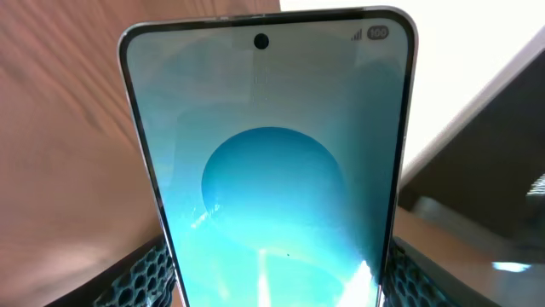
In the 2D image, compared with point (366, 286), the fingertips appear higher.
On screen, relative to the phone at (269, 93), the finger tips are lower.
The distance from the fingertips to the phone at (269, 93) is 0.055 m.
